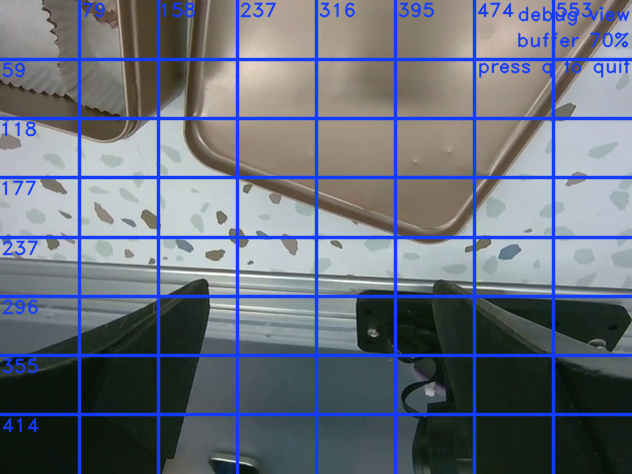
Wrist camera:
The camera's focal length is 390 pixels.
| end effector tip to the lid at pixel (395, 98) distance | 12.5 cm. |
